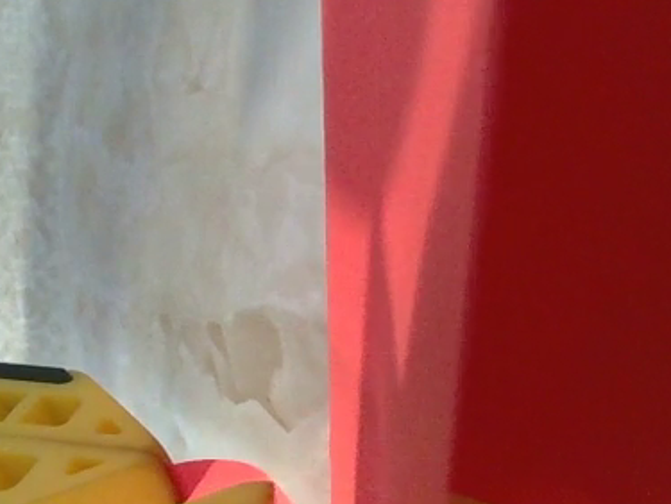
- Estimate the distance between the camera and the paper seen at (x=618, y=174). Measure in cm. Just the number.
= 10.0
- Estimate the distance between the camera and point (x=93, y=49). Measure in cm. Just the number.
= 26.8
- Estimate the distance between the camera and point (x=242, y=161). Measure in cm. Just the number.
= 17.6
- Estimate the distance between the camera and point (x=238, y=379). Measure in cm. Just the number.
= 18.5
- Estimate the distance between the camera and point (x=650, y=494). Measure in cm. Just the number.
= 10.5
